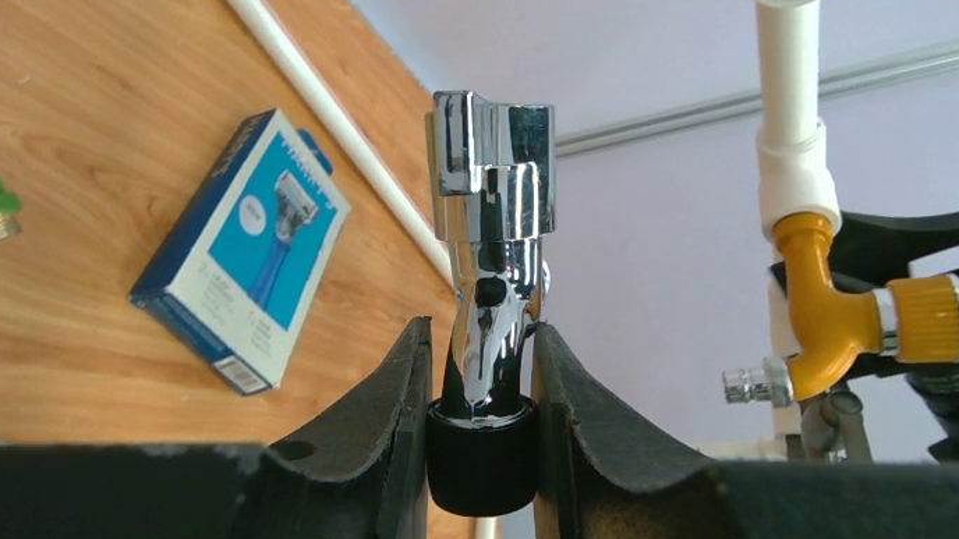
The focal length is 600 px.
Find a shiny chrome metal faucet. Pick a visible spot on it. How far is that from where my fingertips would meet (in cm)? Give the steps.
Where the fingertips would meet: pixel (486, 332), depth ≈ 14.9 cm
Shiny chrome metal faucet: pixel (491, 138), depth ≈ 11.2 cm
Ahead = object depth - fingertip depth = 11.2 - 14.9 = -3.7 cm
Right of the fingertips ≈ 0.1 cm
Down from the fingertips ≈ -4.0 cm
Distance = √(ahead² + right² + down²) = √((-3.7)² + 0.1² + (-4.0)²) = 5.4 cm
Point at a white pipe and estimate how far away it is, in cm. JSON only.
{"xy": [339, 127], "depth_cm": 58.6}
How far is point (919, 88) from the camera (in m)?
0.859
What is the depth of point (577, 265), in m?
0.969
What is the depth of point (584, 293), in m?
0.950
